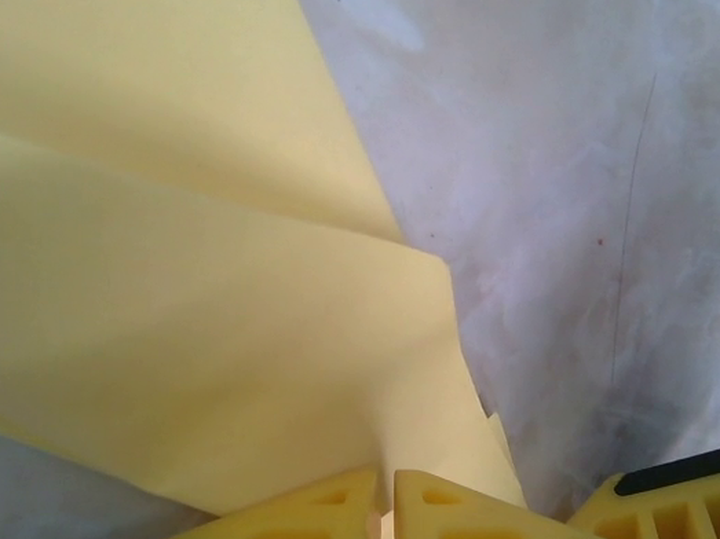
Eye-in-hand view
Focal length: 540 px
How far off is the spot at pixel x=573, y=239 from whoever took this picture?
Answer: 0.122 m.
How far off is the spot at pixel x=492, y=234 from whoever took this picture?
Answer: 0.106 m.
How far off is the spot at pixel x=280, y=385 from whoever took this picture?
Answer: 0.078 m.
